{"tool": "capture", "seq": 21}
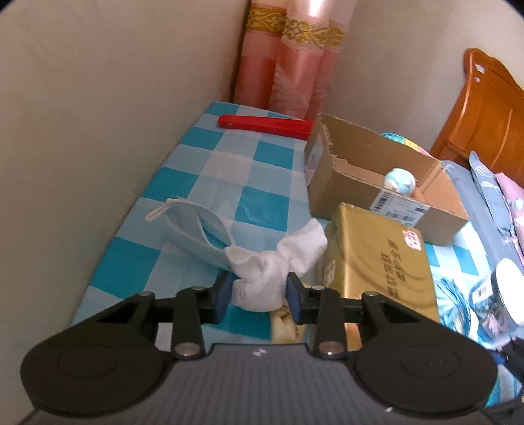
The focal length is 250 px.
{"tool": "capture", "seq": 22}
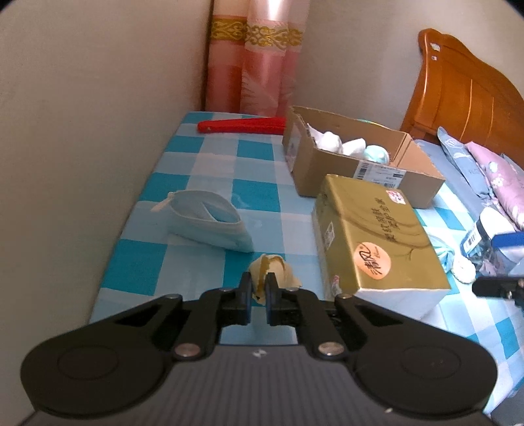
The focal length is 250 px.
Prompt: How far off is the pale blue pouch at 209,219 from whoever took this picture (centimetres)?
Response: Depth: 18.1 cm.

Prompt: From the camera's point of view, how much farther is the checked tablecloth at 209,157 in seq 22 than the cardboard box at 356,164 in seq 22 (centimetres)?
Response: I'd say 7.5 cm.

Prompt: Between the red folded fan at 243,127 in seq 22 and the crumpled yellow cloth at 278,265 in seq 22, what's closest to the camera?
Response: The crumpled yellow cloth is nearer the lens.

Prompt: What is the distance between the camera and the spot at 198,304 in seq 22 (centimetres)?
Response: The depth is 8.6 cm.

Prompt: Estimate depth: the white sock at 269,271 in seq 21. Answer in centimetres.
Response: It's 13.3 cm away.

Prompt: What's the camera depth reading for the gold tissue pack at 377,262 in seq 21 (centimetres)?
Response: That's 16.2 cm.

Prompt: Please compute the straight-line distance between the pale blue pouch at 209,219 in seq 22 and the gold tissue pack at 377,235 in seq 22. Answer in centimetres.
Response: Best guess: 12.8 cm.

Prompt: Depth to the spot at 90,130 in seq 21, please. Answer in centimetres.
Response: Around 13.3 cm.

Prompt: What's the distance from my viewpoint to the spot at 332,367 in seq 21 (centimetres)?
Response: Somewhere near 5.2 cm.

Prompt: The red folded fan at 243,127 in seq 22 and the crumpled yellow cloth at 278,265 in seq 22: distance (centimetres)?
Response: Straight line: 31.2 cm.

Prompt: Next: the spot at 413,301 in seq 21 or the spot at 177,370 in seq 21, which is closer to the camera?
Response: I'd say the spot at 177,370 in seq 21.

